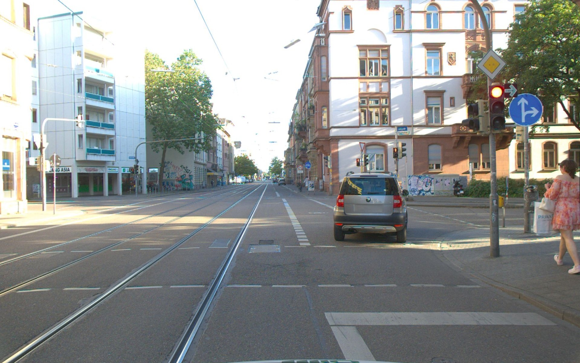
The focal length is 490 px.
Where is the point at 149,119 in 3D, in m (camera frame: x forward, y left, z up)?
(74.47, 22.17, 8.64)

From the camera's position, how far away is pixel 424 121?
42.4 meters

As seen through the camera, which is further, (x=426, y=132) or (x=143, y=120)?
(x=143, y=120)

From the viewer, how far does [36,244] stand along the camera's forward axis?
12.6m

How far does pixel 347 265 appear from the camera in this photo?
349 inches

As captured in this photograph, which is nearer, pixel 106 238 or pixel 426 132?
pixel 106 238

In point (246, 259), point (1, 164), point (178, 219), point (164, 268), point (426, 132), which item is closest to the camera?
point (164, 268)

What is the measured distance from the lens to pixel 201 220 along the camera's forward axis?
19.1 metres

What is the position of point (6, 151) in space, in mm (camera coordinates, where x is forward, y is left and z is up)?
(22939, 13558, 1215)

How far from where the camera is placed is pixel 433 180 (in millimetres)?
38054

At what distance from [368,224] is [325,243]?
3.67 feet

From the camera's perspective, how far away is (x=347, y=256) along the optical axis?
9.79 metres

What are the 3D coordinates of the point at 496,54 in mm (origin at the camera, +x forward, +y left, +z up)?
(9281, -3845, 2237)

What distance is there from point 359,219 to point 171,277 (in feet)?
16.7

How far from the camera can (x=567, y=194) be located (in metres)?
7.52

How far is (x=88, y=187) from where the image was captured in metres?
58.6

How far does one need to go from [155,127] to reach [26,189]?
53.9 metres

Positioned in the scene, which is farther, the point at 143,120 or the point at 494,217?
the point at 143,120

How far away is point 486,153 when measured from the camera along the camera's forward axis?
141ft

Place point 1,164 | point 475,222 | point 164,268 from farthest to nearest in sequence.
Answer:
point 1,164, point 475,222, point 164,268

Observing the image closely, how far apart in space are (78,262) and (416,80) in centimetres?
3730

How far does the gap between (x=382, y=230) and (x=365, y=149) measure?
31.5 meters

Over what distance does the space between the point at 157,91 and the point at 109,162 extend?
13428mm
